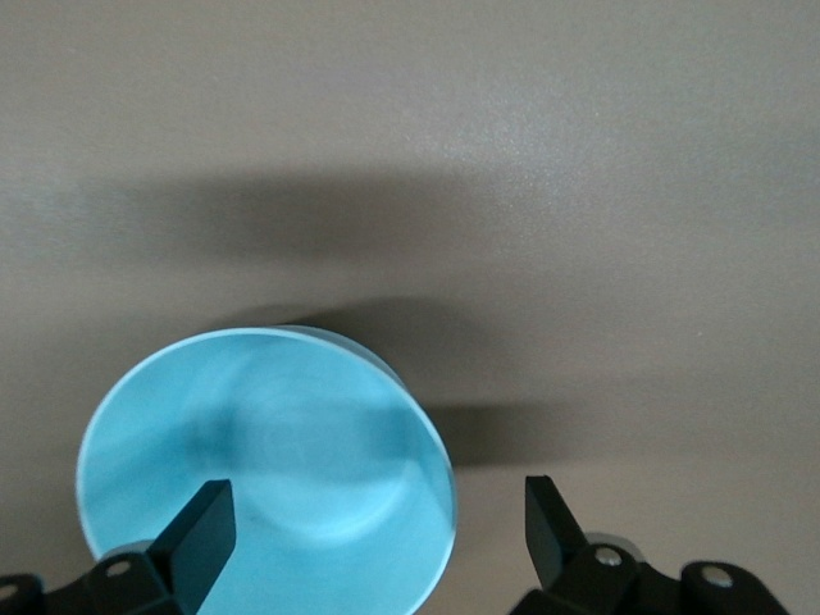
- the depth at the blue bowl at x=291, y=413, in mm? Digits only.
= 195
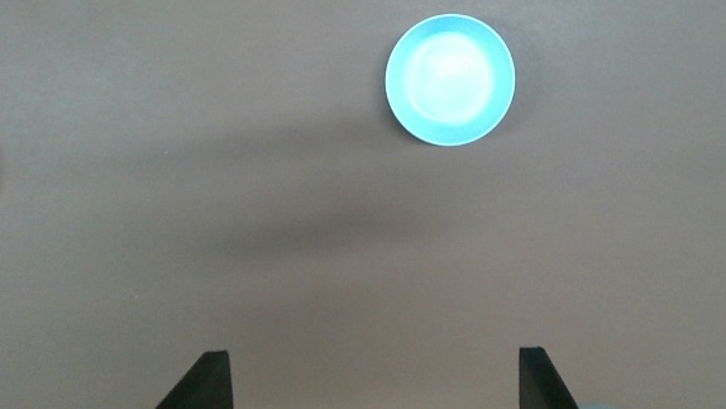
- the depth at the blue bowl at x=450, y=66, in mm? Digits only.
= 488
